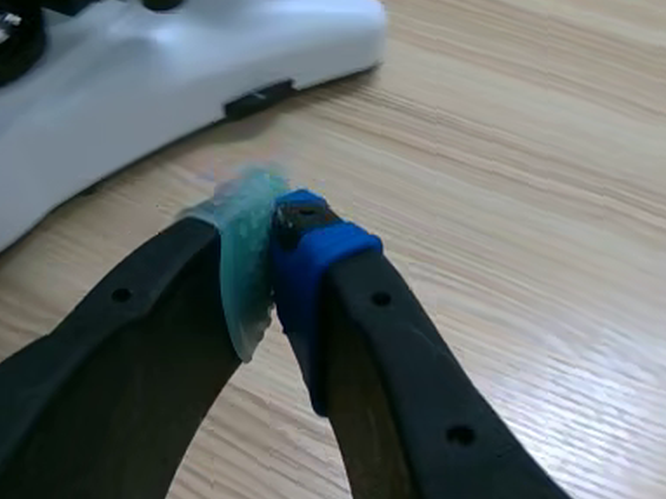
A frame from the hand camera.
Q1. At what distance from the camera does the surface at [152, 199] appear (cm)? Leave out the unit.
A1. 34.3

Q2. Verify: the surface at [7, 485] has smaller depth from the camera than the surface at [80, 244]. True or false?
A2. True.

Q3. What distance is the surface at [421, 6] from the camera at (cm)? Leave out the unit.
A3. 45.1

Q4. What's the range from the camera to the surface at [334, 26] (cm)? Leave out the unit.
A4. 36.4

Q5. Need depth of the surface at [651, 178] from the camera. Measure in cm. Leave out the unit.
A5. 36.7

